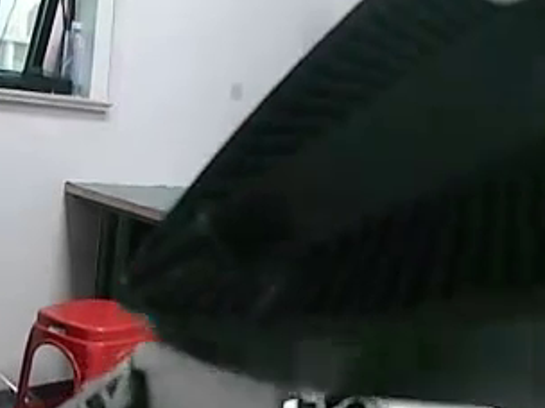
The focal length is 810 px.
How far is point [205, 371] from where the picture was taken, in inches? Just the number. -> 4.7
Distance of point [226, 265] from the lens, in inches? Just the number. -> 4.8
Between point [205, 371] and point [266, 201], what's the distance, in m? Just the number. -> 0.027
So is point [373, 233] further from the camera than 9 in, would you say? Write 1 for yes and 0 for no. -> 0
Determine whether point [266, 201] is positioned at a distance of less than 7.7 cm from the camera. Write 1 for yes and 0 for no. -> 0
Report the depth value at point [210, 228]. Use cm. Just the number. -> 12.3
